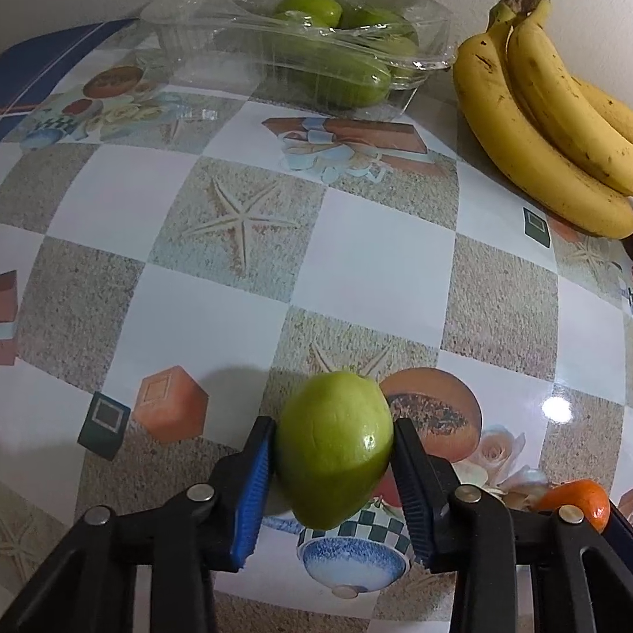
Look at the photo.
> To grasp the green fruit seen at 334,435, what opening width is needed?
about 3.5 centimeters
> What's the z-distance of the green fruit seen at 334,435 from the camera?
about 9.6 centimeters
